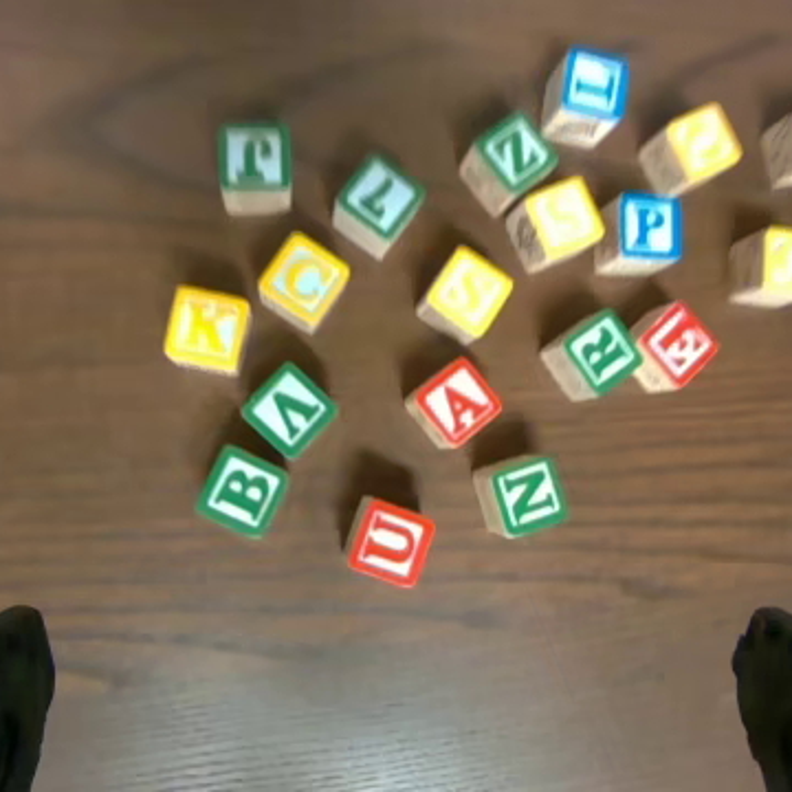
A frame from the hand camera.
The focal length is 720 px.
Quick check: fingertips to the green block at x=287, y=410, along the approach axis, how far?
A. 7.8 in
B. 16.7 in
A.
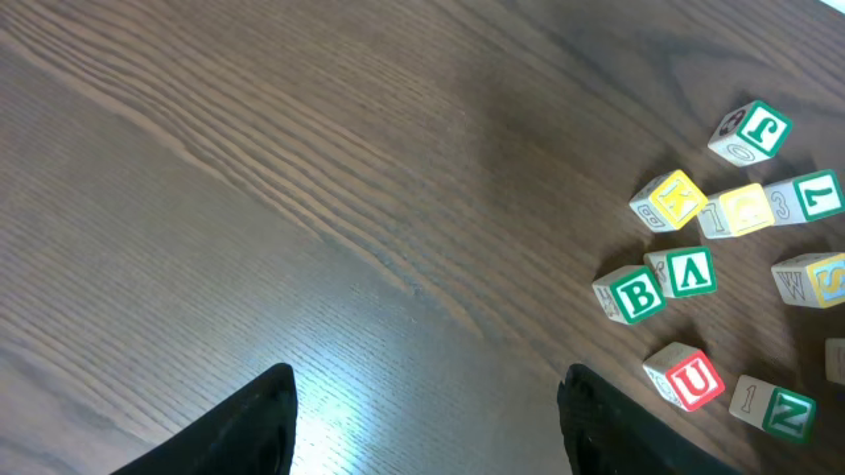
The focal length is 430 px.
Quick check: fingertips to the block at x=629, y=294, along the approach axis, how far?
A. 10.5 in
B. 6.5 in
B.
